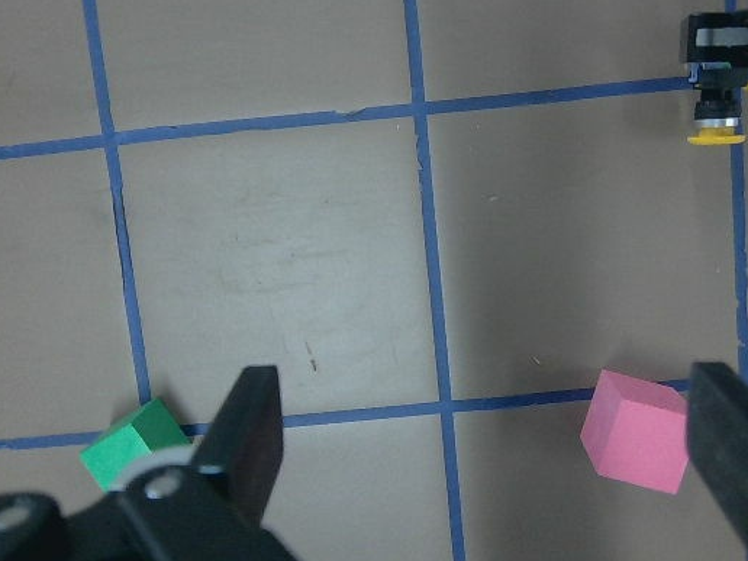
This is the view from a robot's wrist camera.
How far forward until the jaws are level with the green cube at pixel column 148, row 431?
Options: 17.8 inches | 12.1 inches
12.1 inches
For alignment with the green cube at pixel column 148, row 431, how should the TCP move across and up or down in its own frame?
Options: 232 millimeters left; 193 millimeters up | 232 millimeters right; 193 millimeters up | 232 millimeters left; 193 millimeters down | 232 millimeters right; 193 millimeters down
232 millimeters left; 193 millimeters down
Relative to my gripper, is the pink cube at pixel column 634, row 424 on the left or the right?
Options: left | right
right
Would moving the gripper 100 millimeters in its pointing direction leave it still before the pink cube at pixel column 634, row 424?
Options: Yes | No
Yes
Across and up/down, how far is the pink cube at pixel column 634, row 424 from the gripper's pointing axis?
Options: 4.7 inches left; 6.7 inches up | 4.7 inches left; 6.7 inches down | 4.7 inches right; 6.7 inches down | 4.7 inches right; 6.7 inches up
4.7 inches right; 6.7 inches down
